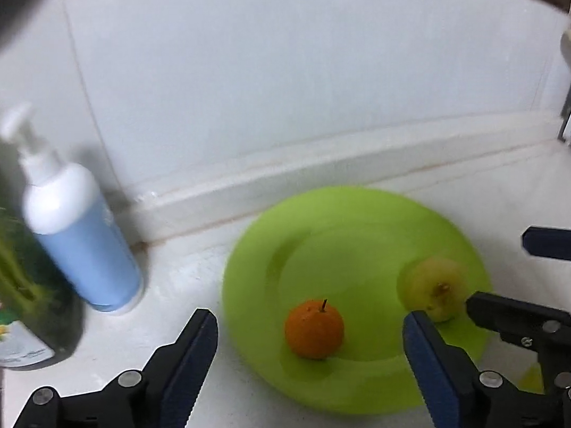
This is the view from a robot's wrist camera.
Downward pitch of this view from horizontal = 43°
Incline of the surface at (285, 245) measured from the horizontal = 27°
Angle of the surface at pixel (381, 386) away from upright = 72°
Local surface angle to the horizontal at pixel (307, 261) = 3°
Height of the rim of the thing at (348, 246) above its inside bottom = 16 millimeters
